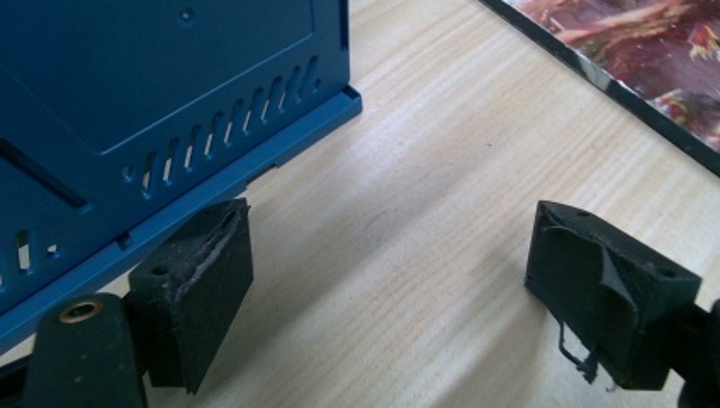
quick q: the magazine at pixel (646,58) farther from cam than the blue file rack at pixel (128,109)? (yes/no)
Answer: yes
